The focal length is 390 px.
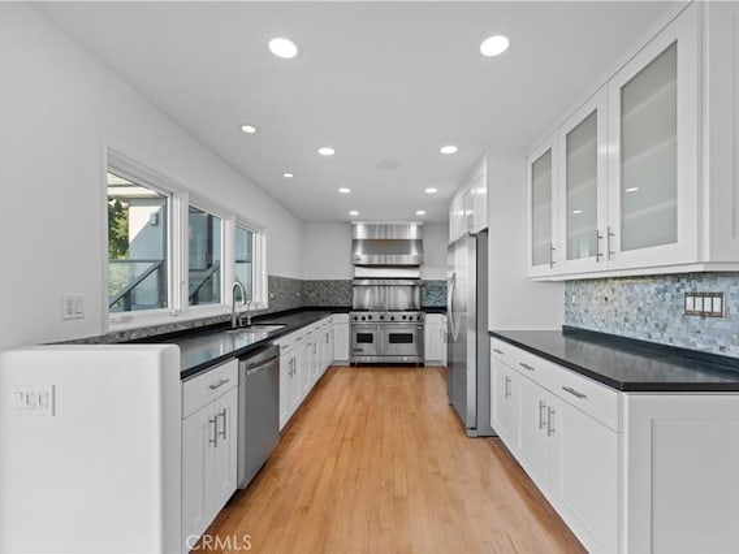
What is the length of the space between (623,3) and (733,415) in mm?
1679

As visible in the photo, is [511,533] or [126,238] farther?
[126,238]

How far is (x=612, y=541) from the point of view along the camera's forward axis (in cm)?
147

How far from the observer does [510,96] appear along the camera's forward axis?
2.35 meters

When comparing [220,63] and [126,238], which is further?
[126,238]

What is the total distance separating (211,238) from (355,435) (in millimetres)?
2263

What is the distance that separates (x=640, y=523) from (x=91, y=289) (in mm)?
2638

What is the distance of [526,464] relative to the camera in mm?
2410

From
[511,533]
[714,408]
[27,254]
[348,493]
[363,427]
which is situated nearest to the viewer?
[714,408]

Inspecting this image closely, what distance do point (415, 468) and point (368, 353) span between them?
11.6 ft

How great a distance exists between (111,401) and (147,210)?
1.73 meters

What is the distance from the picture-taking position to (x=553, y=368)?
2.05m

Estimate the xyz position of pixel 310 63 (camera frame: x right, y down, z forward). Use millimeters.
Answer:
(-301, -1102, 2020)

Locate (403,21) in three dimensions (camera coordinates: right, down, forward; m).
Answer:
(0.15, -1.11, 1.69)

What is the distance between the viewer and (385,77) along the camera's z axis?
213cm

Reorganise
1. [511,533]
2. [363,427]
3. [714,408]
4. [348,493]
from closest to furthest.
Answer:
[714,408] → [511,533] → [348,493] → [363,427]

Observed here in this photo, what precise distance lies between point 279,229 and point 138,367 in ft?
13.6

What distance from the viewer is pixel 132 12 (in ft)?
5.55

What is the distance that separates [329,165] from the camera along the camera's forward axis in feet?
12.4

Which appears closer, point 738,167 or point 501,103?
point 738,167

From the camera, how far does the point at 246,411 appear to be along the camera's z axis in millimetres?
2387

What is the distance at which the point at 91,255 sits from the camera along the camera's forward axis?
2.04 meters

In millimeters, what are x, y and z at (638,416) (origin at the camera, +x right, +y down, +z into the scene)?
(1015, 528, 1422)
